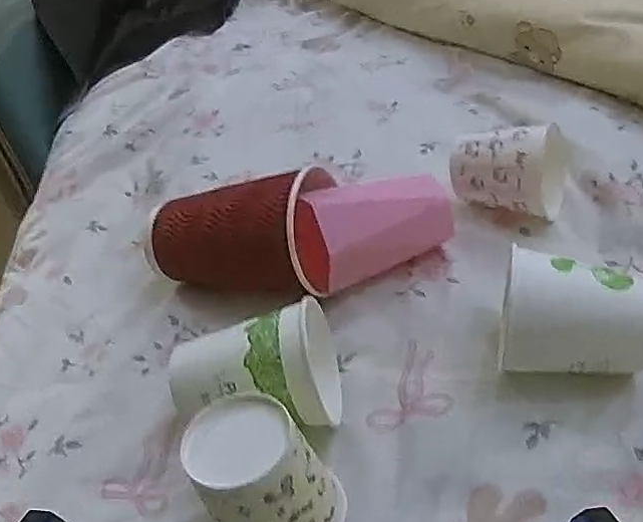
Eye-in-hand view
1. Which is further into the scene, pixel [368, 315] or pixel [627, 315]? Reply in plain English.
My answer is pixel [368, 315].
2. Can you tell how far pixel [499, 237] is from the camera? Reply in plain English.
Maybe 428 mm.
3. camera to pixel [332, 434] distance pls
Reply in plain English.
The camera is 339 mm from pixel [332, 434].
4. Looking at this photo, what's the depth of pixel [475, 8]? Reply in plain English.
About 594 mm.
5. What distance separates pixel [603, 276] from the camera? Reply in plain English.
302 mm, roughly.
